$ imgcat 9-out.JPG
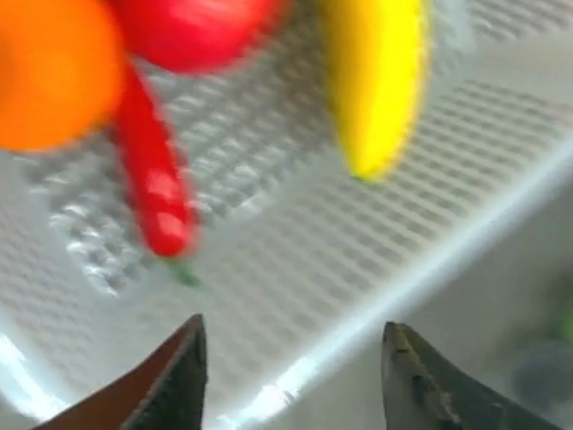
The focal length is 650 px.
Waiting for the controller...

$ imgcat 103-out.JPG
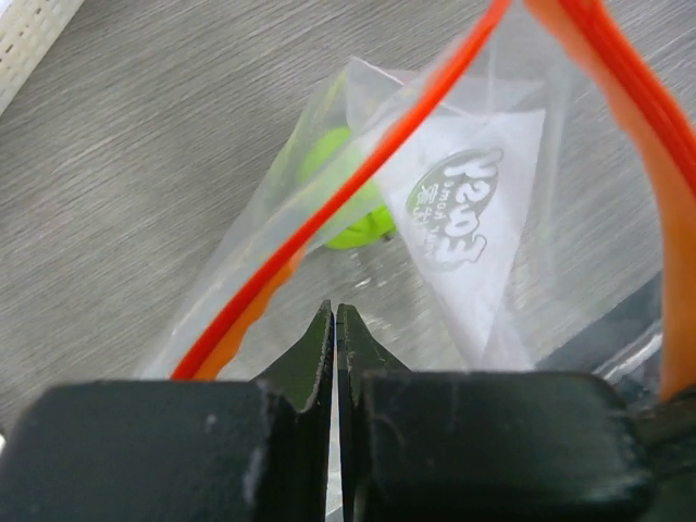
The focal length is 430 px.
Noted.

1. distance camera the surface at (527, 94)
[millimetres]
around 326 millimeters
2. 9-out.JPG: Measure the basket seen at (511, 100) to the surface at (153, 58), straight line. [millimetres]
around 226 millimeters
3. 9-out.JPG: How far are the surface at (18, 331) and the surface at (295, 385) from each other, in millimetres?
around 112 millimeters
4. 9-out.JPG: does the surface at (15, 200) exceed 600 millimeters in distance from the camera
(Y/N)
N
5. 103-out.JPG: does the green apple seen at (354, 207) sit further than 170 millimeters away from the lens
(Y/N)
Y
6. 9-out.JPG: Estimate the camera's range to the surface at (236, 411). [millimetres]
around 263 millimeters
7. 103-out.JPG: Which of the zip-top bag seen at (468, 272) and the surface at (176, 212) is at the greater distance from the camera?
the zip-top bag seen at (468, 272)
